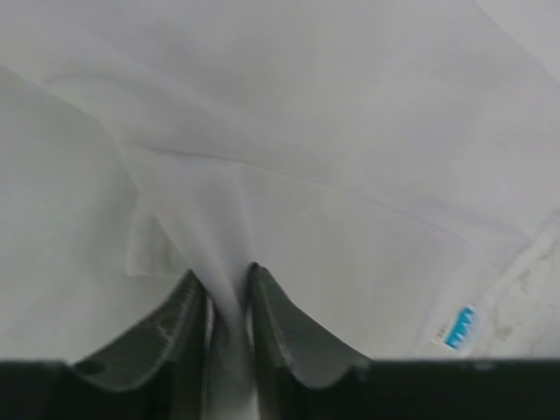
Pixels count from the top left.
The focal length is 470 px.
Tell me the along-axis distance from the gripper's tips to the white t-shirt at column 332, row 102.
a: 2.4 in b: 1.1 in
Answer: a
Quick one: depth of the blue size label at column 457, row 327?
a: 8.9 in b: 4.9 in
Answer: a
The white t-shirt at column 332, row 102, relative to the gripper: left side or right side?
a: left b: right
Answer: b
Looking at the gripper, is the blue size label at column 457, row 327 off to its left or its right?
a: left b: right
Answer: b
